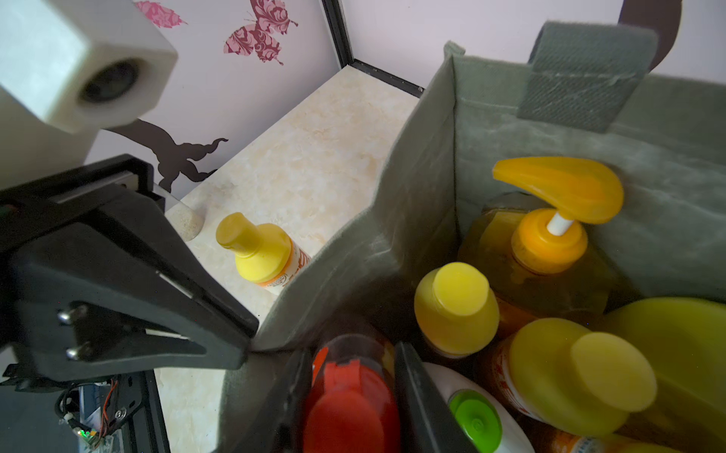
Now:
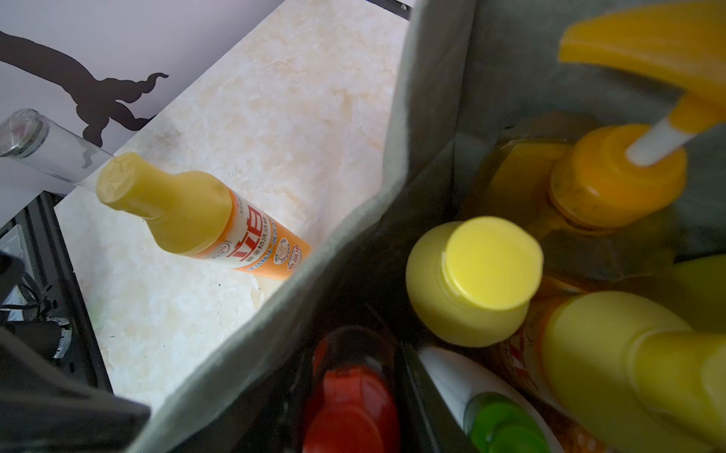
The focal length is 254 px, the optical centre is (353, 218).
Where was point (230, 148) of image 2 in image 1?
[274, 199]
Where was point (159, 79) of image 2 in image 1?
[220, 143]
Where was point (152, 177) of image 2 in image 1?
[249, 229]
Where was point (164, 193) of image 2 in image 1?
[253, 239]
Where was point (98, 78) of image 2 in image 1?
[177, 143]
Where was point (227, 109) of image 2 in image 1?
[273, 167]
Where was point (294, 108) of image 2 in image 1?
[328, 168]
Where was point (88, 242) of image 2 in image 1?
hidden
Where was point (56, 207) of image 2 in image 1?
hidden
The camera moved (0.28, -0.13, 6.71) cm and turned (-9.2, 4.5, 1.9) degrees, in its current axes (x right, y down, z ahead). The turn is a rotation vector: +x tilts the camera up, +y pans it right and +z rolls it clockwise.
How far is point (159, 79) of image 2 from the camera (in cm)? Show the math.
In image 1: (220, 143)
Lens distortion: small, but non-square pixels can throw off triangulation
Estimated depth ≈ 53.5 cm
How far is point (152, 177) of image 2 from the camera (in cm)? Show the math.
In image 1: (249, 229)
Lens distortion: small
Corrected for the turn = (249, 229) rotated by (9.2, -4.5, -1.9) degrees = (224, 192)
Parallax in x = 224 - 152 = 72 px
Pixels from centre = 224 - 353 = -129 px
Depth = (focal length · move right - pixels from centre · move ahead) / parallax = (254 · 0.28 - (-129) · 6.71) / 72 = (71.12 - (-865.59)) / 72 = 936.71 / 72 = 13.0 cm
